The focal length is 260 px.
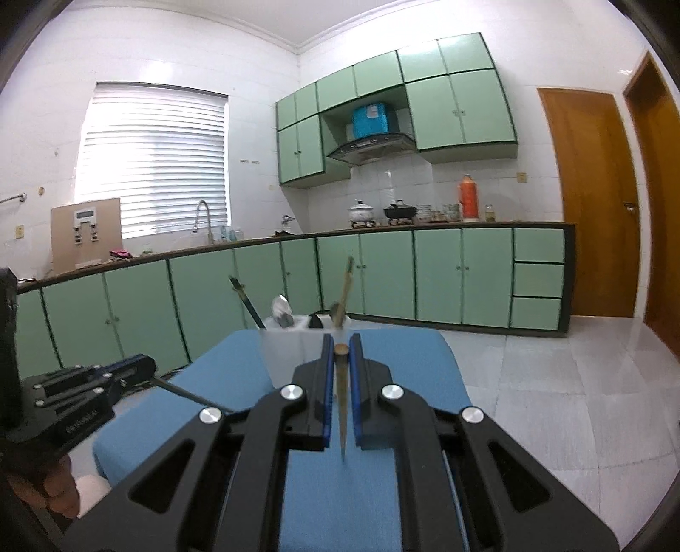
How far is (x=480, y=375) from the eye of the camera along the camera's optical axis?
1.172 m

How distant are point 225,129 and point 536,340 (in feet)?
10.422

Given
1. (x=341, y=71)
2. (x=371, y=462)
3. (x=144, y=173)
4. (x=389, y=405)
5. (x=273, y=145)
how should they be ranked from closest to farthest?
(x=389, y=405), (x=371, y=462), (x=144, y=173), (x=341, y=71), (x=273, y=145)

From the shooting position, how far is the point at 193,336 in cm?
146.5

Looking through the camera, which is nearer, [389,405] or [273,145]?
[389,405]

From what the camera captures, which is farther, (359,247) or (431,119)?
(359,247)

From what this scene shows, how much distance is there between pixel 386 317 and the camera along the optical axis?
6.980 ft

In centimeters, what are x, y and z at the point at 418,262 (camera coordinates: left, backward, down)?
(-56.7, -186.4, -11.7)

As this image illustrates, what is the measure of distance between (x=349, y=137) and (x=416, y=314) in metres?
1.983

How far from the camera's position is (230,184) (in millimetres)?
2198

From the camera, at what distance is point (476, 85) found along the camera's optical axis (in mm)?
1342

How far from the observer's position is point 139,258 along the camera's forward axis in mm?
1166

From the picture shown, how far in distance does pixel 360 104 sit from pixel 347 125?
0.497 metres

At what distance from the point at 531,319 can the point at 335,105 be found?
7.973 feet

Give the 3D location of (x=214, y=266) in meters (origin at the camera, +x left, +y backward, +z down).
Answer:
(0.836, -1.579, -0.077)

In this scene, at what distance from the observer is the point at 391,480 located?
22.3cm

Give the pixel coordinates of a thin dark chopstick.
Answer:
(194,398)

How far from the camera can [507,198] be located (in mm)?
1802
